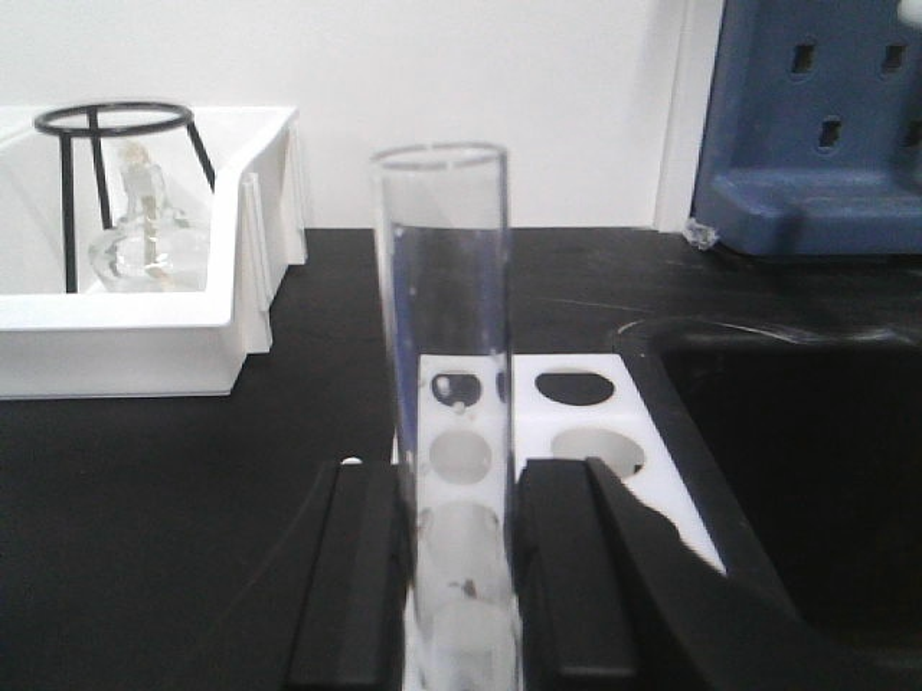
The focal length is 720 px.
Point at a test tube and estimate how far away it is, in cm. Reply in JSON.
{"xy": [440, 193], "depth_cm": 9.3}
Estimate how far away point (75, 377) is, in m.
0.37
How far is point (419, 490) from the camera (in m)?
0.10
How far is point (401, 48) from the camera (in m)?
0.55
